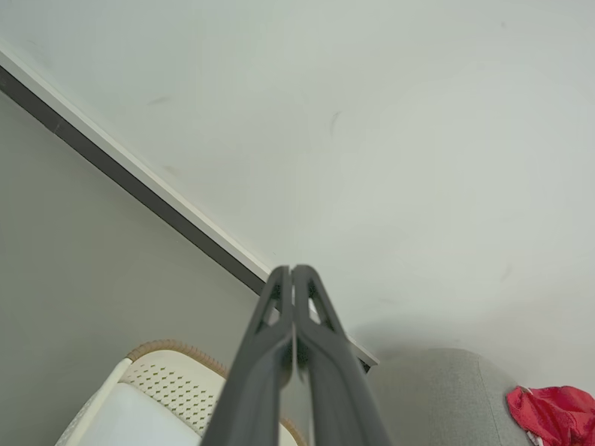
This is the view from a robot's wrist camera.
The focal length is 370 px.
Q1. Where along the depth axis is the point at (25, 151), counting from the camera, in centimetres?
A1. 57.9 cm

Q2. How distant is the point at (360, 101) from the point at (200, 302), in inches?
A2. 17.6 in

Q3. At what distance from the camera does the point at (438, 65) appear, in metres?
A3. 0.520 m

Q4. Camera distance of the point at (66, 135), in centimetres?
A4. 63.8 cm

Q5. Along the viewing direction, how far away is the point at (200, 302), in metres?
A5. 0.679 m

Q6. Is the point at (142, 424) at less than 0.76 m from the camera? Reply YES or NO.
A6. YES

